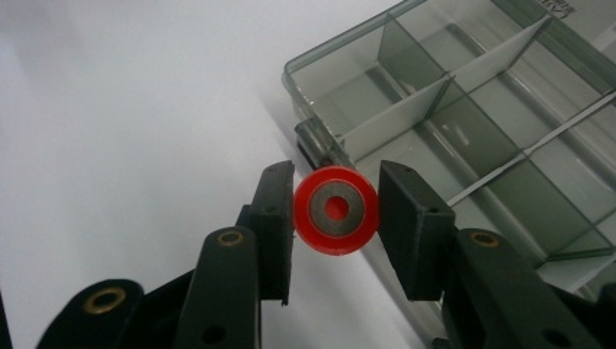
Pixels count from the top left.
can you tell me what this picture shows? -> a black gripper is holding a small red round piece with a grey ring on its face, near a clear box split into compartments on a white surface.
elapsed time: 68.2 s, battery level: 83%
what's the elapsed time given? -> 68.2 s
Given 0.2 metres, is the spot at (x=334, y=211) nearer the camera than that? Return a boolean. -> true
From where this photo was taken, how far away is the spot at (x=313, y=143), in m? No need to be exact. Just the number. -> 0.15
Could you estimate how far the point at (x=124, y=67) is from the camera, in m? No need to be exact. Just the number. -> 0.21
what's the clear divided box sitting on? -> it's sitting on a white surface.
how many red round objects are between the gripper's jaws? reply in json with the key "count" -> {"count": 1}
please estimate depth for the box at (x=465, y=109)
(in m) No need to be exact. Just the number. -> 0.15
